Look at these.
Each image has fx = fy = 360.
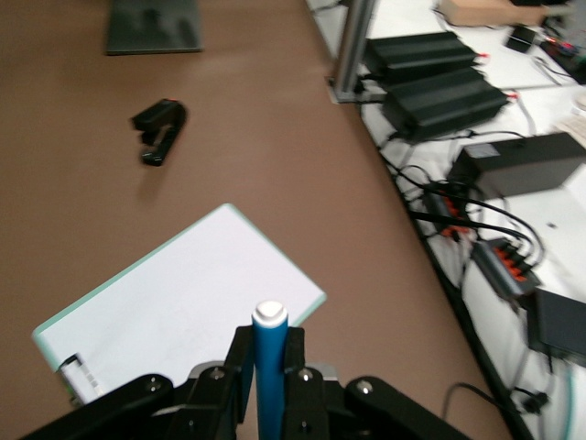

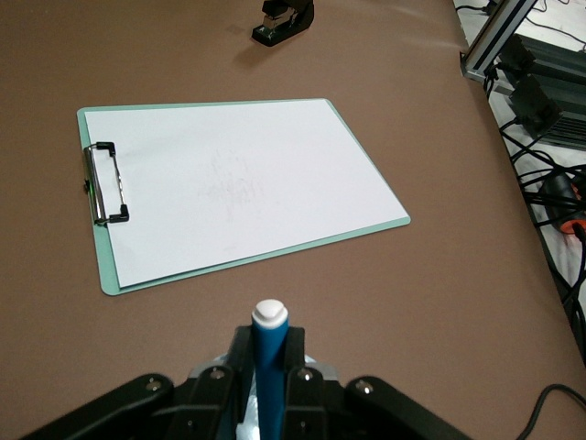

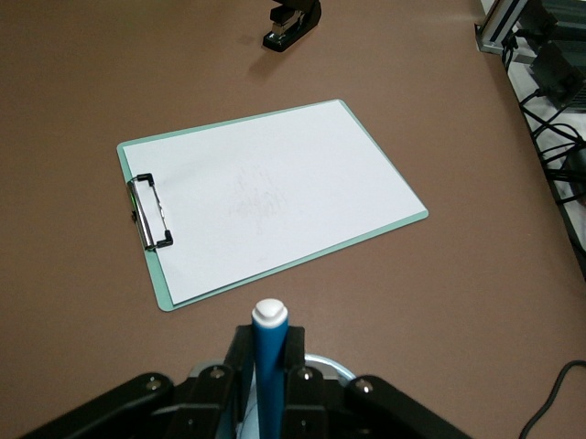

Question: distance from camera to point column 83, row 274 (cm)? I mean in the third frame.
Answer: 32.3

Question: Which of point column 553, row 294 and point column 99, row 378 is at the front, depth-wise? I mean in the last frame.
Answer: point column 99, row 378

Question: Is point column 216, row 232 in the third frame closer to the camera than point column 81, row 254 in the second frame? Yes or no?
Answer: No

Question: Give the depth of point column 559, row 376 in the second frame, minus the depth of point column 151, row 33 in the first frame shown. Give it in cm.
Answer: -49.2

